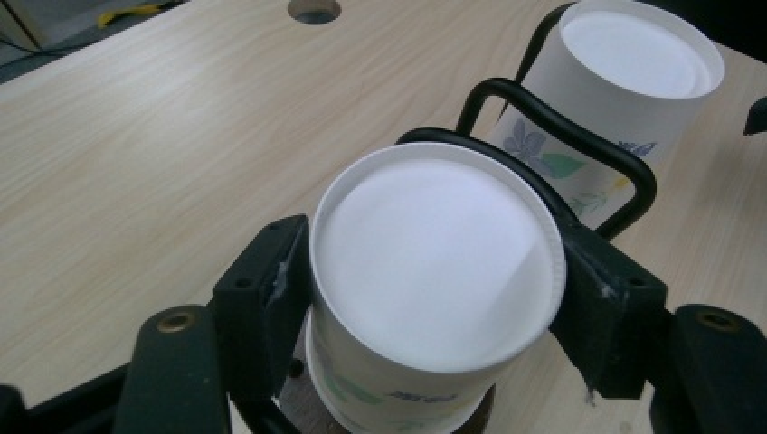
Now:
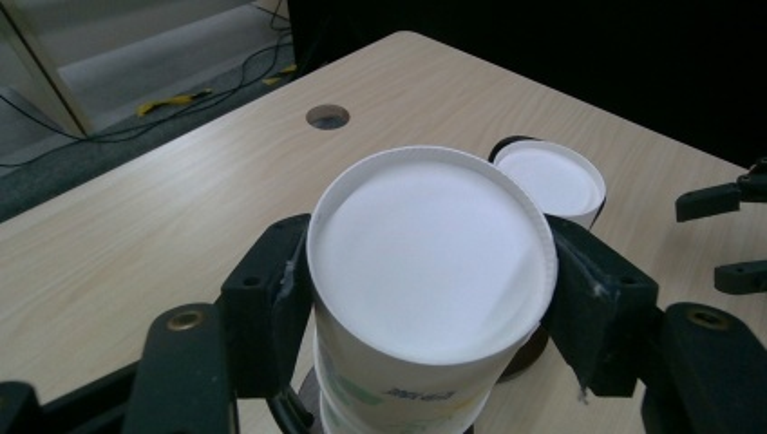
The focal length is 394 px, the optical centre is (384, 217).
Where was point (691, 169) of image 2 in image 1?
[745, 81]
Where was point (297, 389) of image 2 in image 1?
hidden
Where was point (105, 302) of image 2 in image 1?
[42, 227]
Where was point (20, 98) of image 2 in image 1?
out of view
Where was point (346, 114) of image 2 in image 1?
[336, 7]
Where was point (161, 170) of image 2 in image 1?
[108, 68]
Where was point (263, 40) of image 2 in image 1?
out of view
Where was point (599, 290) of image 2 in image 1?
on the gripper
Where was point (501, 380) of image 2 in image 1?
hidden
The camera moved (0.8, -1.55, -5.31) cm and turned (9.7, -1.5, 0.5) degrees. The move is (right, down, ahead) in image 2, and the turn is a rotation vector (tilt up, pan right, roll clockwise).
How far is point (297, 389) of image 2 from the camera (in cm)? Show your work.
Match in image 1: hidden, so can't triangulate
Estimated depth ≈ 24.5 cm
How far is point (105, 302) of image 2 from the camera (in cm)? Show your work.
Match in image 1: (42, 227)
Lens distortion: small
With the camera's turn undone = (42, 227) rotated by (-9.7, 1.5, -0.5) degrees = (54, 297)
Shift in x = 54 - 105 = -51 px
Pixels from centre = 54 - 384 = -330 px
Depth = (focal length × move right - pixels from centre × move ahead) / shift = (394 × 0.8 - (-330) × (-5.31)) / (-51) = (315.2 - 1752.3) / (-51) = -1437.1 / (-51) = 28.2 cm
